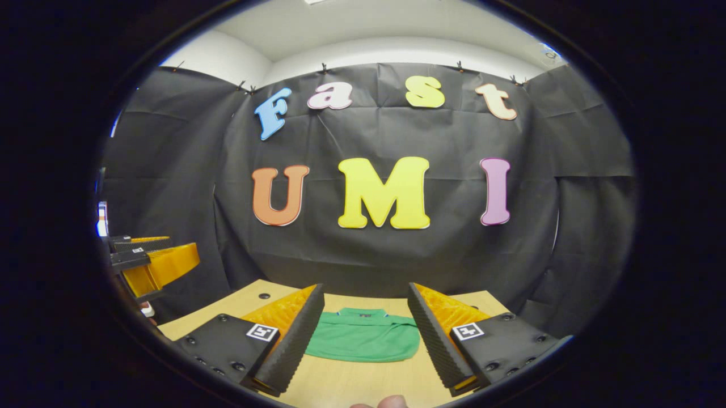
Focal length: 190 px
Input: Locate a black cloth wall with one point. Not visible? Then just say null.
Output: (392, 254)
Input: Give a pixel on the green fabric shirt, and its distance along the optical axis in cm. Not visible? Then just say null.
Output: (363, 342), 39.3 centimeters
Input: Give the depth of the surface at (472, 193) relative to the camera. Measure in cm. Number only.
Output: 61.6
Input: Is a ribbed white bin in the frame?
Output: No
Input: Is the surface at (488, 178) or is the surface at (374, 85) the farther one from the camera?
Output: surface at (374, 85)
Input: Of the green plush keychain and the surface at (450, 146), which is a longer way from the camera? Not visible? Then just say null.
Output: null
